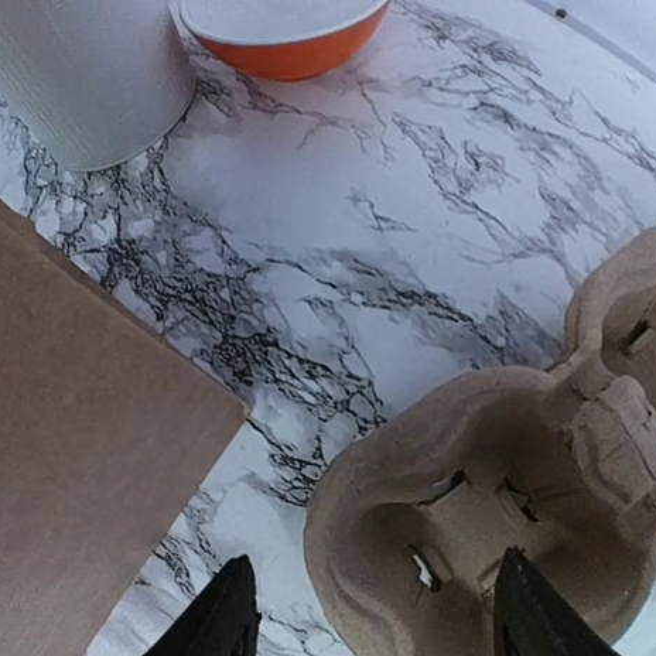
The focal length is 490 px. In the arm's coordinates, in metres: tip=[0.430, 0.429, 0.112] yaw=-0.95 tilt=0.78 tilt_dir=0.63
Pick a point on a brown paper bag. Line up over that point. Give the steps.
Brown paper bag: at (75, 431)
Going straight down, the gripper lands at: (375, 549)
Error right in the picture ≈ -0.075 m
Error up in the picture ≈ 0.031 m
Picture right, in the arm's axes = (cos(yaw), sin(yaw)) = (cos(-0.95), sin(-0.95)) = (0.582, -0.813)
Picture up, in the arm's axes = (-sin(yaw), cos(yaw)) = (0.813, 0.582)
Move = error right × picture right + error up × picture up = -0.075 × (0.582, -0.813) + 0.031 × (0.813, 0.582) = (-0.018, 0.079) m
New position = tip + move = (0.430, 0.429) + (-0.018, 0.079) = (0.412, 0.508) m
Distance to move = √((-0.018)² + 0.079²) = 0.081 m
Lined up before the move (within 0.02 m)? 0.081 ≥ 0.02, so no
